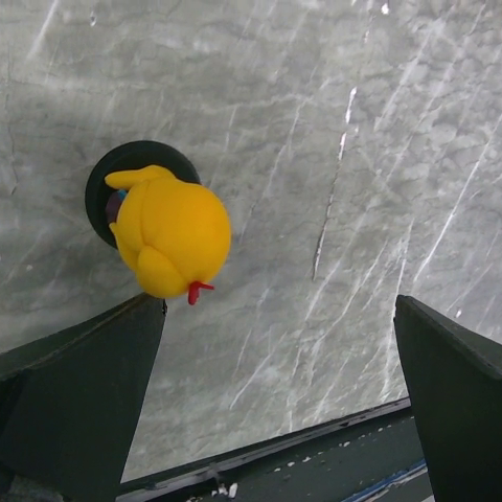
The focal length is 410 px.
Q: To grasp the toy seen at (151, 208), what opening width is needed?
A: 33 millimetres
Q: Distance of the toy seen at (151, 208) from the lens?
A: 121 millimetres
